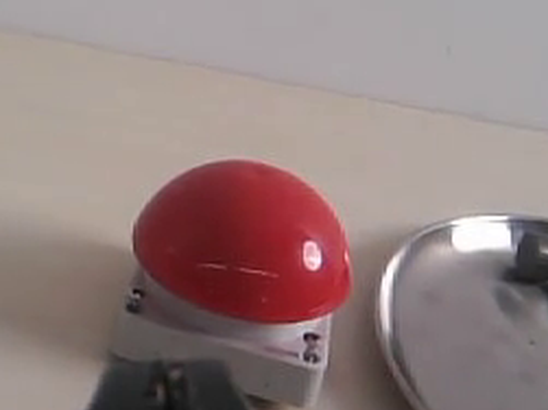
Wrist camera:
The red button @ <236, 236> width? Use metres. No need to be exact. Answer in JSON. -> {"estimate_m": 0.08}
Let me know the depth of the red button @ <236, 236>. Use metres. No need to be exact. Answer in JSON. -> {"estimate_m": 0.36}
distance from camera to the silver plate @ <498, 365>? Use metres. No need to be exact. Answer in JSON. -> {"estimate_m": 0.46}
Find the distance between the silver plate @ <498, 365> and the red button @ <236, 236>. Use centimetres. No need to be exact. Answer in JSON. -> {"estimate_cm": 17}
